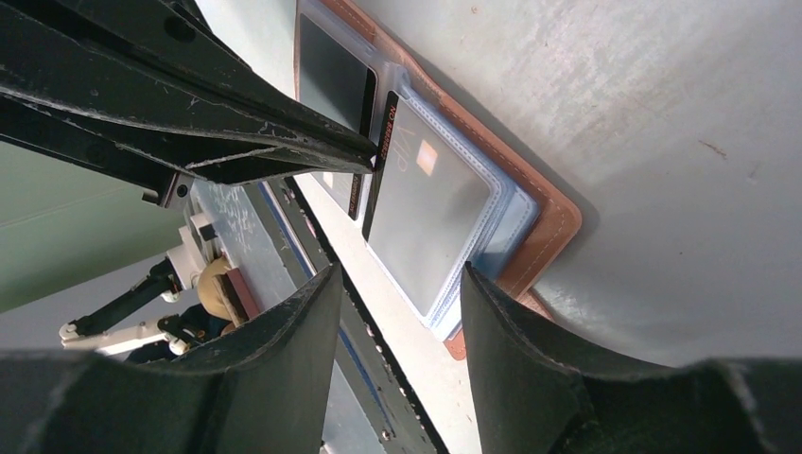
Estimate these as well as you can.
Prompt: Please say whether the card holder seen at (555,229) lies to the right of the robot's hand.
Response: Yes.

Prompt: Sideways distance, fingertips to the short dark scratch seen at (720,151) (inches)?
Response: Right by 2.5 in.

